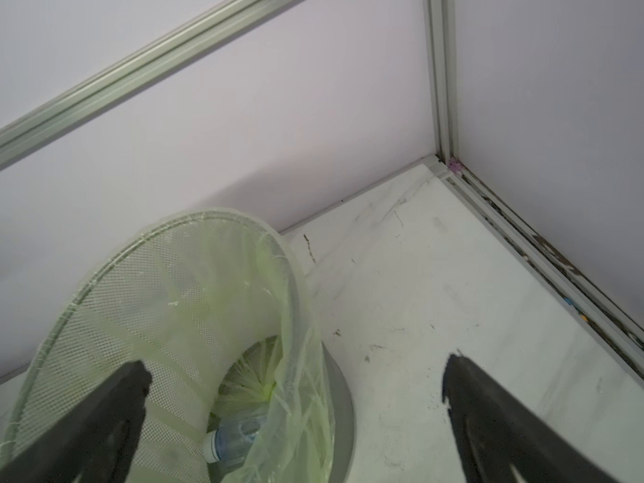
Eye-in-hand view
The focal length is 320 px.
Where does the bin near column 164, row 312 sit, left or right, with respect to the gripper?
Left
Suppose you drive the end effector forward by 90 mm. Would you still come up short of the bin near column 164, row 312? (Y/N)
Y
